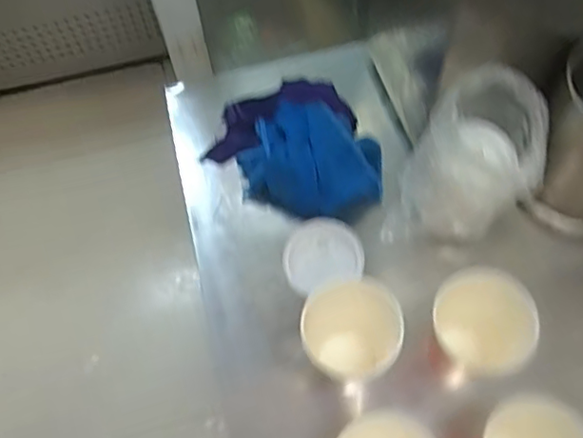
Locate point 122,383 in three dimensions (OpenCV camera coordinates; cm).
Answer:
(-42.2, 40.9, 147.4)

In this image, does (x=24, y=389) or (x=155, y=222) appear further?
(x=155, y=222)

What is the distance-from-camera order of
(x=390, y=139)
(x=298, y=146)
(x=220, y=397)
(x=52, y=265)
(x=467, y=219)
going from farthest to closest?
(x=52, y=265) → (x=220, y=397) → (x=390, y=139) → (x=298, y=146) → (x=467, y=219)

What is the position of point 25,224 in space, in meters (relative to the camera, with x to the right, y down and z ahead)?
(-0.771, 0.015, 1.712)

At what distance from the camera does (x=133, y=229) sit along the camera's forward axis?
1.717 metres

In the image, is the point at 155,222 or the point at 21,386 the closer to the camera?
the point at 21,386

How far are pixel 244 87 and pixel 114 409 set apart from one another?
1.003 meters

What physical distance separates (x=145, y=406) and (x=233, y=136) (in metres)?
0.940

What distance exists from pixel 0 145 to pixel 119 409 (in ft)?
2.846

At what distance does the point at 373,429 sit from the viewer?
543 millimetres

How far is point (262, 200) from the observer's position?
0.702 metres

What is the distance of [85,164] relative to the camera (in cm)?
176.4

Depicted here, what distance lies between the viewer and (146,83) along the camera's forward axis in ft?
5.906

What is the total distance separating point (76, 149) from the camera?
1771 millimetres

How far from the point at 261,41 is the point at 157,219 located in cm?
76.6

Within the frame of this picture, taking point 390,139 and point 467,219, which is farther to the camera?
point 390,139

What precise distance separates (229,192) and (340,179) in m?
0.137

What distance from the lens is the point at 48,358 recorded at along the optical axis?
5.045 ft

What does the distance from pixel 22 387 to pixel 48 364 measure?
8.0cm

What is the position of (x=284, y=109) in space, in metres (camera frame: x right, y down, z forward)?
(-0.008, -0.129, 0.695)

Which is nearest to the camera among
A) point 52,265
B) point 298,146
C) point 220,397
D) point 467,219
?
point 467,219

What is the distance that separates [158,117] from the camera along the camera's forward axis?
5.747ft

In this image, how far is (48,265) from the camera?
1.682 metres
